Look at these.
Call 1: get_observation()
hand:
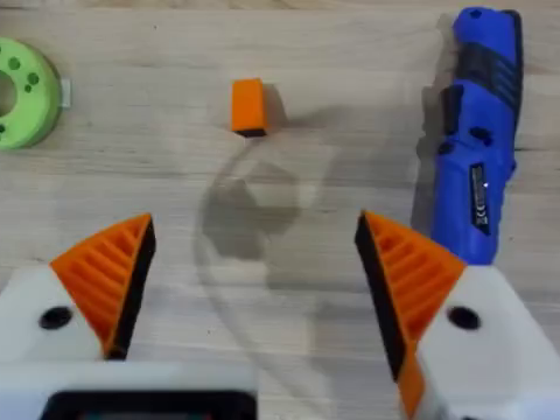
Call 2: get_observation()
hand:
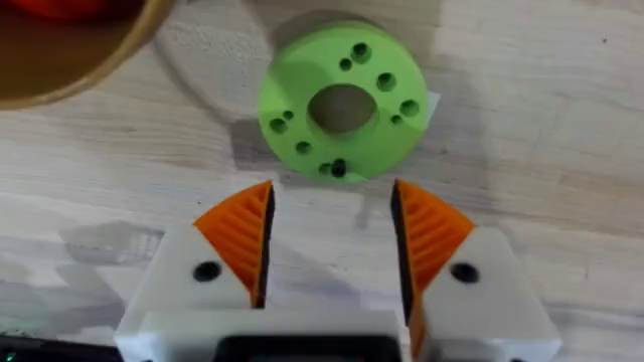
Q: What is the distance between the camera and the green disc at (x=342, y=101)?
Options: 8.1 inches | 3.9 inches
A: 8.1 inches
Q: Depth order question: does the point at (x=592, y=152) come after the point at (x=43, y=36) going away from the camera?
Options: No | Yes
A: Yes
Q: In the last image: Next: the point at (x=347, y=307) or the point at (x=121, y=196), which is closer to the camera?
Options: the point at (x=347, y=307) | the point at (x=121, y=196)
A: the point at (x=121, y=196)
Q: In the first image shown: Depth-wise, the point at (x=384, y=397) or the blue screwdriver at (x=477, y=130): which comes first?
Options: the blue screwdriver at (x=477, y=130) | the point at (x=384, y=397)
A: the blue screwdriver at (x=477, y=130)
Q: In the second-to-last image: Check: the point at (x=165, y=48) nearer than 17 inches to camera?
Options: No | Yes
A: Yes
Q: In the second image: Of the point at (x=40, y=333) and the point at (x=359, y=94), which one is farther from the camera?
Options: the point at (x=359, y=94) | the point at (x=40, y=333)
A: the point at (x=40, y=333)
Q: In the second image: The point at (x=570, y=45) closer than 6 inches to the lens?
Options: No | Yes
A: No
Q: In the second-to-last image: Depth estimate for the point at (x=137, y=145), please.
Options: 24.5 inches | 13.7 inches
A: 13.7 inches
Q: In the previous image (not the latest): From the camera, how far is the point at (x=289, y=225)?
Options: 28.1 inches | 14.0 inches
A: 14.0 inches
